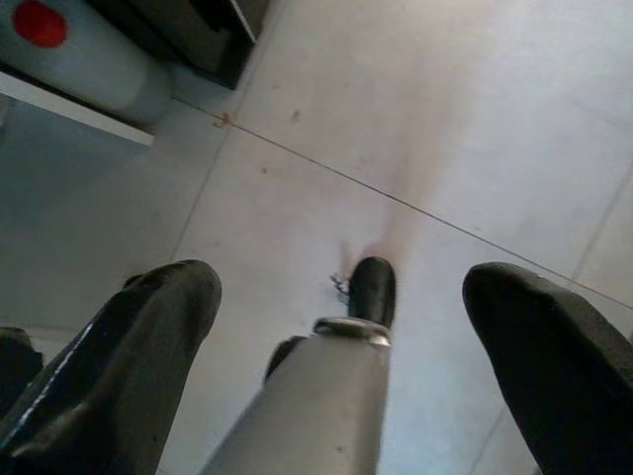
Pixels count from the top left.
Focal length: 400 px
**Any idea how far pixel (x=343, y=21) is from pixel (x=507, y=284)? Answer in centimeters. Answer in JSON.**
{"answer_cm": 62.8}

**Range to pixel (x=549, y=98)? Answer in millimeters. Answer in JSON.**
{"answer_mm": 599}

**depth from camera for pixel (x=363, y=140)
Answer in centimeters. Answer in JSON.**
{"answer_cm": 62.9}

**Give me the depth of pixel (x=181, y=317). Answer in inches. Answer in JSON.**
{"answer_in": 3.2}

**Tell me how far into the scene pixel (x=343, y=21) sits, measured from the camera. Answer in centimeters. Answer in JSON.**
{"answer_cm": 61.5}

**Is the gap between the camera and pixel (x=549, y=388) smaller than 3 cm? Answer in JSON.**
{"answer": false}

